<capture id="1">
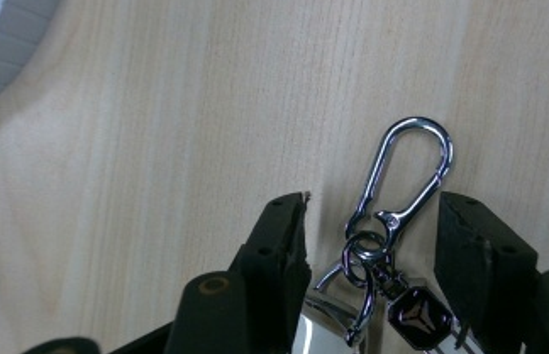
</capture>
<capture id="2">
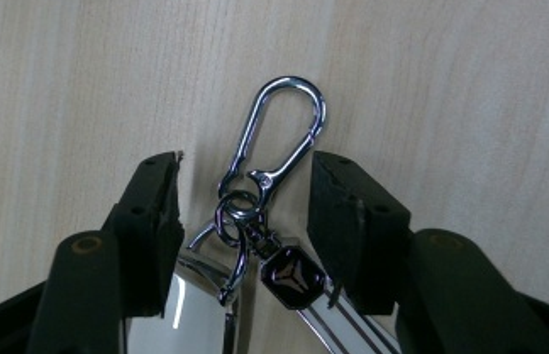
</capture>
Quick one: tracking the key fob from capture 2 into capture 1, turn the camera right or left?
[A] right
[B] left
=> A
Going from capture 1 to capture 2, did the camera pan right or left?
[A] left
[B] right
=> B
